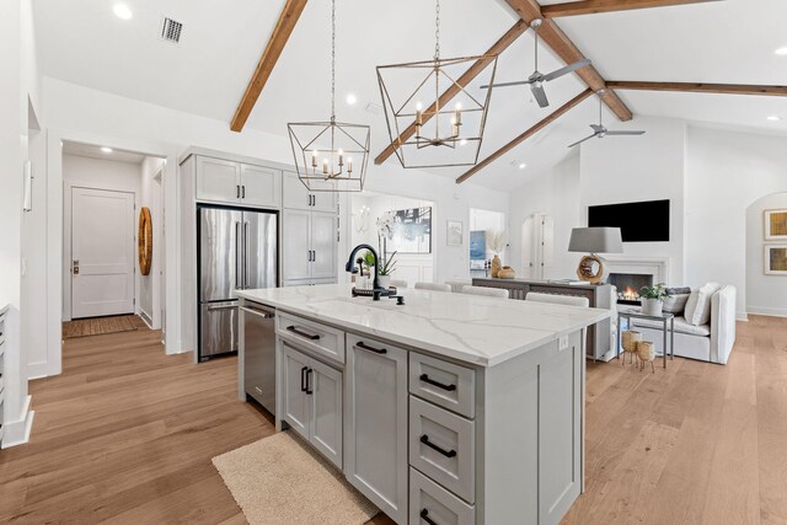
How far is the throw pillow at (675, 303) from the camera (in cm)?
457.0
